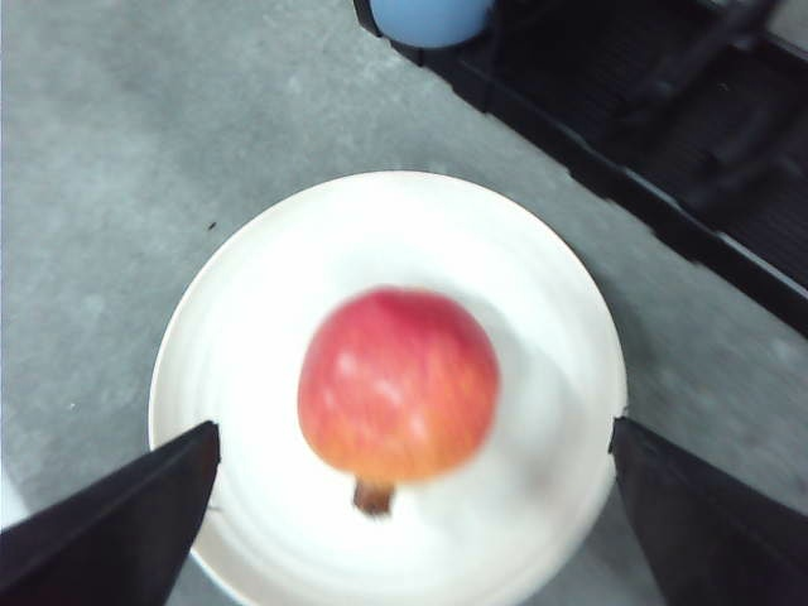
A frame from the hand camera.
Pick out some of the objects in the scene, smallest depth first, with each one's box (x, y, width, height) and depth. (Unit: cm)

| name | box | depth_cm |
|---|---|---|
| red pomegranate | [298, 288, 201, 227] | 18.8 |
| black plastic dish rack | [393, 0, 415, 336] | 26.7 |

